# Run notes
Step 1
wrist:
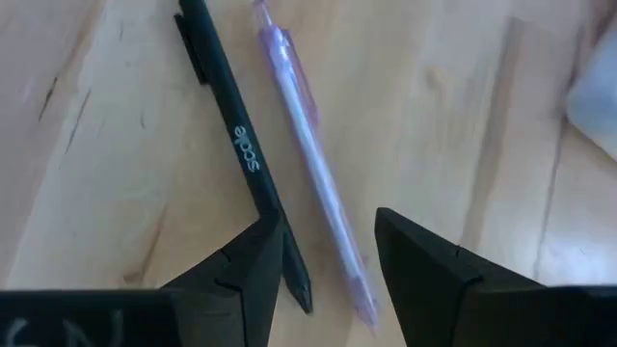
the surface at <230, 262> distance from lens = 68 millimetres.
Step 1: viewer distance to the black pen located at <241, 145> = 125 millimetres.
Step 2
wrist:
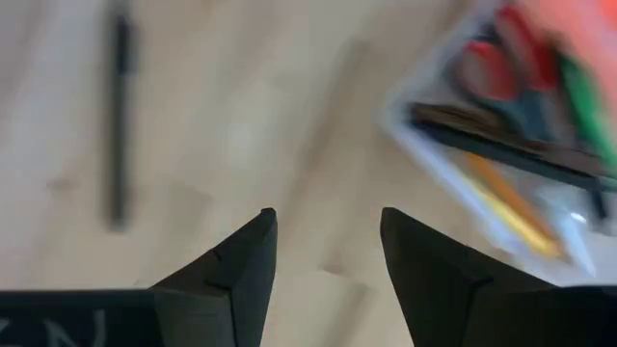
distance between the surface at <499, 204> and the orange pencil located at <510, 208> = 8 millimetres.
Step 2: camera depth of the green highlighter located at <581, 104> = 196 millimetres.
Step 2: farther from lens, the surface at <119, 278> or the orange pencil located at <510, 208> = The orange pencil located at <510, 208>.
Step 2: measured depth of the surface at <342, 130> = 173 millimetres.
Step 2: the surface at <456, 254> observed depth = 73 millimetres.
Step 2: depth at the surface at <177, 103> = 158 millimetres.
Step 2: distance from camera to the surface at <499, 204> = 207 millimetres.
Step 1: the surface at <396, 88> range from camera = 145 millimetres.
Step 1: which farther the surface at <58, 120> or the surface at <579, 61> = The surface at <579, 61>.
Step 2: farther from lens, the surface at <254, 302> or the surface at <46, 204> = The surface at <46, 204>.
